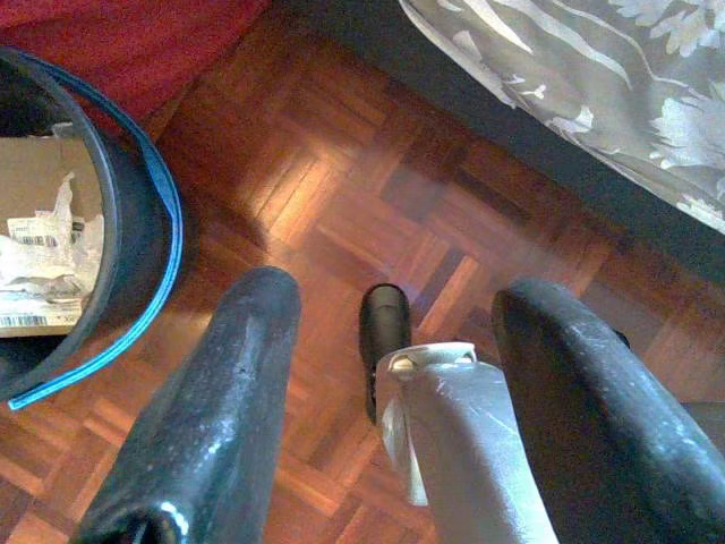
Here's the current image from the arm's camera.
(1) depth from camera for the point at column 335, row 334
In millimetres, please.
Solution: About 654 millimetres.
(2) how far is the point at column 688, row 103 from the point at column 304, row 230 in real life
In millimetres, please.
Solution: About 450 millimetres.
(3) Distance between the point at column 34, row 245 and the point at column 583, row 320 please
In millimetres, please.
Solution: About 571 millimetres.
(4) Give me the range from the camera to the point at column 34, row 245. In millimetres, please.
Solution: About 491 millimetres.
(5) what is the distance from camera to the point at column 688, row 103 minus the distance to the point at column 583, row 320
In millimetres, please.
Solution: About 268 millimetres.
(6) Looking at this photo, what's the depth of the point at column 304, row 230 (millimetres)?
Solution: About 644 millimetres.
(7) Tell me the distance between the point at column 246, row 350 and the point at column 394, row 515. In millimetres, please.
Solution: About 696 millimetres.
